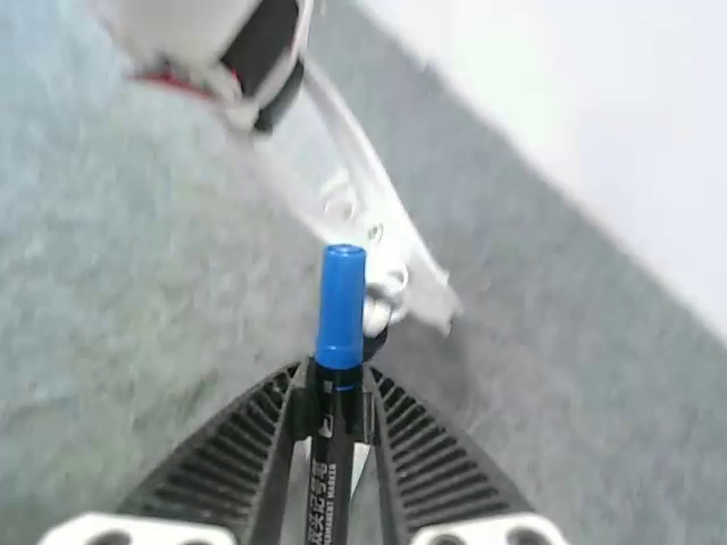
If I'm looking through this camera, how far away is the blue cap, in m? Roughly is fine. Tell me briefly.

In camera coordinates, the blue cap has a depth of 0.12 m.

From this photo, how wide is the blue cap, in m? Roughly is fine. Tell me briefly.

From the image, the width of the blue cap is estimated at 0.01 m.

